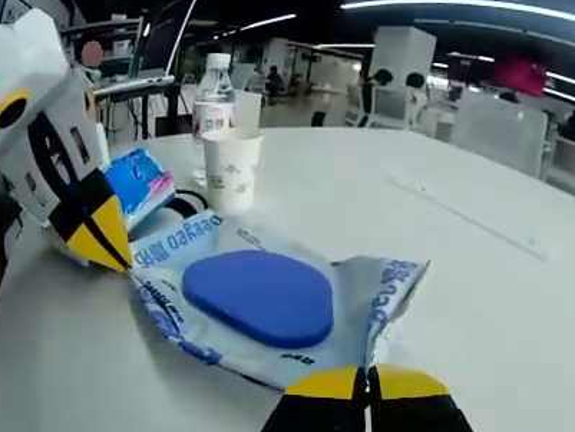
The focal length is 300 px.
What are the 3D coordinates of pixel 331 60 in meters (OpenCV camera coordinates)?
(0.638, -2.698, 4.784)

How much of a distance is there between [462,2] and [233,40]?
153.83 inches

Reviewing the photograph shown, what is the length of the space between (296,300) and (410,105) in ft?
10.067

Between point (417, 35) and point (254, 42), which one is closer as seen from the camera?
point (417, 35)

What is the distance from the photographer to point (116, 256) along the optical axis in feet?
0.667

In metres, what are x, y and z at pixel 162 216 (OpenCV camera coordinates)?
(-0.146, -0.001, 0.332)

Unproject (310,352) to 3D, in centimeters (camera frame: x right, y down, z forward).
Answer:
(1.0, 7.7, 16.1)

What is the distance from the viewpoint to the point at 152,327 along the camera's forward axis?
19.1 cm

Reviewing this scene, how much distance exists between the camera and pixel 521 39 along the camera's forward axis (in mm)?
2980

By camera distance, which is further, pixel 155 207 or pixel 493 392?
pixel 155 207

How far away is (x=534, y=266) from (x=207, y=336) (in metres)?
0.356

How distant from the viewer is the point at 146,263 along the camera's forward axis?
8.65 inches

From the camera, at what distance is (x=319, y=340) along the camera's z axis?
165 mm

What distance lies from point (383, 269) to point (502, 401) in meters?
0.121

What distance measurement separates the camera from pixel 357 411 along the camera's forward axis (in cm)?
7.5

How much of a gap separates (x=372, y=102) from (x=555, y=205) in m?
2.848

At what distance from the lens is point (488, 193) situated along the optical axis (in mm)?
509

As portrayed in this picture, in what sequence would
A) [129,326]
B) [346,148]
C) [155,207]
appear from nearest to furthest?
[129,326] < [155,207] < [346,148]

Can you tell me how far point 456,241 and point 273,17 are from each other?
571.6 cm

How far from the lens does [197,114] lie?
14.97 inches

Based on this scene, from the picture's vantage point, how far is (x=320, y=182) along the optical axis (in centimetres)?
46.3

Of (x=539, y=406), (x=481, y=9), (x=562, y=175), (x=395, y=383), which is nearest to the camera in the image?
(x=395, y=383)

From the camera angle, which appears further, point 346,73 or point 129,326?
point 346,73
